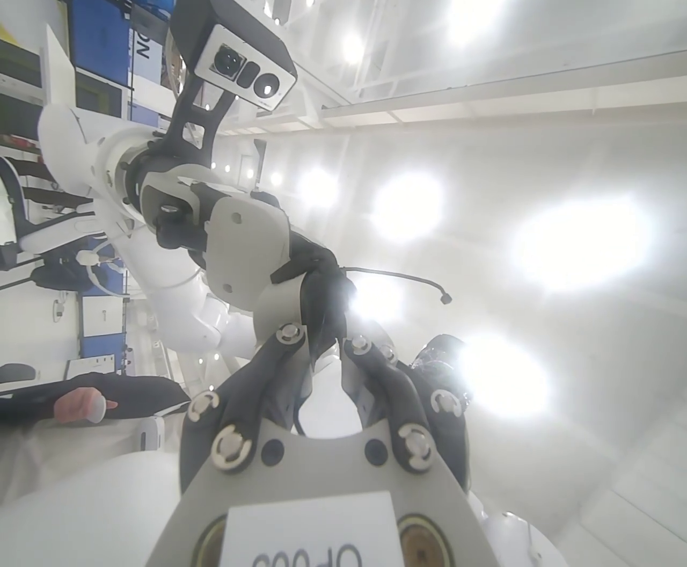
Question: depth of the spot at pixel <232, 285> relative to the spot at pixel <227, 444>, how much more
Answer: 81 millimeters

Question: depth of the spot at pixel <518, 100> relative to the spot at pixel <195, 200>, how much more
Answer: 3360 millimeters

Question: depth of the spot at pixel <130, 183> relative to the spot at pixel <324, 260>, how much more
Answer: 47 millimeters

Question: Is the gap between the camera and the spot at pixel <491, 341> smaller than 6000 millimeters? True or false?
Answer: True

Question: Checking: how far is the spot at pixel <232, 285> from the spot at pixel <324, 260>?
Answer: 61 millimeters

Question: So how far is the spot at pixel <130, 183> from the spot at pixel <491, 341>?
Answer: 5024 millimeters

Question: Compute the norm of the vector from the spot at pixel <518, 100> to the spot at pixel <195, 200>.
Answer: 5099 millimeters

